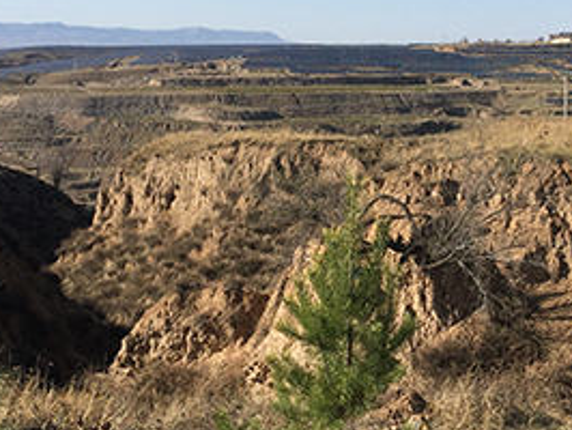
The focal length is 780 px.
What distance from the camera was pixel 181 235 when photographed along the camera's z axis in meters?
26.7

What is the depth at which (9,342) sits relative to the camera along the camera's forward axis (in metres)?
23.8

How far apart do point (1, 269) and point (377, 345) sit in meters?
24.8

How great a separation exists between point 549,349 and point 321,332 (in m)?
11.9

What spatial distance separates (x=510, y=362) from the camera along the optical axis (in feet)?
53.6

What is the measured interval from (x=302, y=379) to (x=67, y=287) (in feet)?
81.0

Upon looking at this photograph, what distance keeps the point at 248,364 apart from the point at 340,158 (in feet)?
24.6

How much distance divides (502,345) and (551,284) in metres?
2.55

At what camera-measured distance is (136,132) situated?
74.6 m

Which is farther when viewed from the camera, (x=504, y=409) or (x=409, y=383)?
(x=409, y=383)

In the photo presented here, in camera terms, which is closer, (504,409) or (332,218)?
(504,409)

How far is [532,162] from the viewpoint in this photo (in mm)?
19643

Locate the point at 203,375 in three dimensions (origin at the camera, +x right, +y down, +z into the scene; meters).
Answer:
(-1.92, 3.79, 19.54)

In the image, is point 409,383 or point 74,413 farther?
point 409,383

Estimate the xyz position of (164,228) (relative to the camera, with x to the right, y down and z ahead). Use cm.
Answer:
(-414, 43, 2797)

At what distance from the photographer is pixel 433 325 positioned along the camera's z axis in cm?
1740

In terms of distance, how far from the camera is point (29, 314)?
26.3 metres

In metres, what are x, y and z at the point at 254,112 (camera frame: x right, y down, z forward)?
(-3.04, -10.35, 79.08)

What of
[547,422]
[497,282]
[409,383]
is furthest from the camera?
[497,282]

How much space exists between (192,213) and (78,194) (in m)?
32.8

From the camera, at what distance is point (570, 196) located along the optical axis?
1884 centimetres

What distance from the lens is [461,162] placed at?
20.3 m

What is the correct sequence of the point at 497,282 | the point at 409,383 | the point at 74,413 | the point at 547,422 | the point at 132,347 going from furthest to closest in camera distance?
the point at 132,347, the point at 497,282, the point at 409,383, the point at 547,422, the point at 74,413
